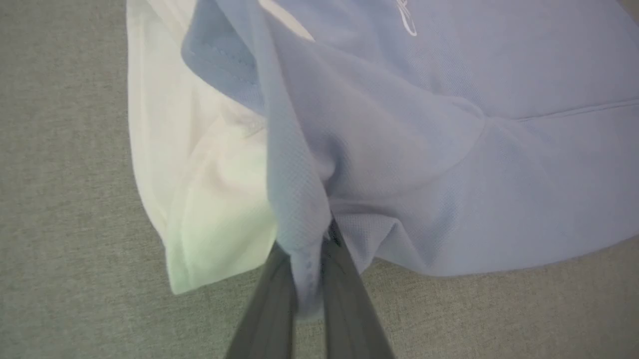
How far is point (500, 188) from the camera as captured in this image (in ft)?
0.541

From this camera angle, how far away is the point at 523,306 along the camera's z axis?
0.156 meters

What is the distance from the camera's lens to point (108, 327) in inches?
4.69

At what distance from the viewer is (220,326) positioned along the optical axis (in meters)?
0.127

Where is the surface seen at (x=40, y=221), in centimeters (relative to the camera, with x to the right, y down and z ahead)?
(-14.8, 2.6, 12.6)

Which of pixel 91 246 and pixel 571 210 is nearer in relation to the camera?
pixel 91 246

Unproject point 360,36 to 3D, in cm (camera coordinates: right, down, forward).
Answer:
(3.0, -9.6, 17.1)

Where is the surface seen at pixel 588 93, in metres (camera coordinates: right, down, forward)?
(0.241, -0.071, 0.204)

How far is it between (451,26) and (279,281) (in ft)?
0.747

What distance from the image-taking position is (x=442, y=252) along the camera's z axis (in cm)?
14.8

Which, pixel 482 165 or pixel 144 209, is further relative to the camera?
pixel 482 165

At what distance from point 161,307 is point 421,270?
0.143 meters

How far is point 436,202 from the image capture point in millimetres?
150

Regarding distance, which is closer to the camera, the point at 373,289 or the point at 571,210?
the point at 373,289

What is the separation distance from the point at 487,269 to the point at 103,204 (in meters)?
0.230

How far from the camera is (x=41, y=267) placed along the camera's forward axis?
12.1 centimetres

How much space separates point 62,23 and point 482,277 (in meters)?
0.328

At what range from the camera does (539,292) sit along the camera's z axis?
0.159 meters

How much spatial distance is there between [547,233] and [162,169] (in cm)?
25.1

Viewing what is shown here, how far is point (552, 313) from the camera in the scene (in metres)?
0.159

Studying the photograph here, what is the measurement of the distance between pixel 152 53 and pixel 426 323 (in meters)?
0.230
